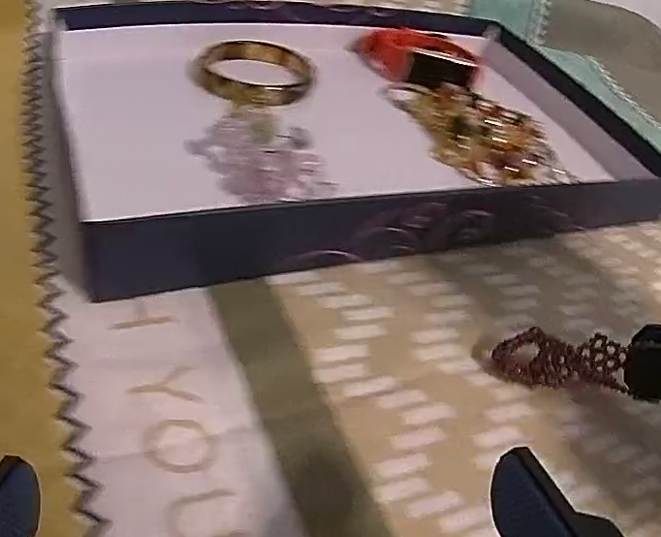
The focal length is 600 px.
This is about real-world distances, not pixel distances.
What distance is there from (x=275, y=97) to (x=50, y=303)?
0.517ft

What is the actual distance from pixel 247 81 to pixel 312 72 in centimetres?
4.4

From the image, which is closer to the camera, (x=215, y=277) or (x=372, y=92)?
(x=215, y=277)

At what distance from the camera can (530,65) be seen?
371 millimetres

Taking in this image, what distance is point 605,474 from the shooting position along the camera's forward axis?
6.68 inches

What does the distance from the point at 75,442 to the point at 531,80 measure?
35.3 centimetres

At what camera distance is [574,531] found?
83 mm

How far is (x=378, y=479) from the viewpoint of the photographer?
0.503 feet

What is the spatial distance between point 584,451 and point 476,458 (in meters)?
0.042

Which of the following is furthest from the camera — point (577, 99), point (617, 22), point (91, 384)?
point (617, 22)

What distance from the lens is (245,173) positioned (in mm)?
236

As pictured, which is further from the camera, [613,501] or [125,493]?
[613,501]

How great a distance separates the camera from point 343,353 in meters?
0.183

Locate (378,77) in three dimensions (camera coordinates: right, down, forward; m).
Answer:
(0.030, -0.111, 0.334)

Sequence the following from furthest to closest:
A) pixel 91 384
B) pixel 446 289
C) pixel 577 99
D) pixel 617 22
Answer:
pixel 617 22 > pixel 577 99 > pixel 446 289 > pixel 91 384

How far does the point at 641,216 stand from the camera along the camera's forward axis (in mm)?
285

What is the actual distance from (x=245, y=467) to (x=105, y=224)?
0.077 meters

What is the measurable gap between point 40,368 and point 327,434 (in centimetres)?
8.3

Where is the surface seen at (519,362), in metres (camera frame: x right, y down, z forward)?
(0.065, 0.031, 0.195)

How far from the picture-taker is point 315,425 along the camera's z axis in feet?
0.530

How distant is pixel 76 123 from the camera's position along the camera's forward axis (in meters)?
0.241

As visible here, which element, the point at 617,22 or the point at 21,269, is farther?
the point at 617,22

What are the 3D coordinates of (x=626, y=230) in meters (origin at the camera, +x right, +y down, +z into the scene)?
(0.155, -0.021, 0.282)
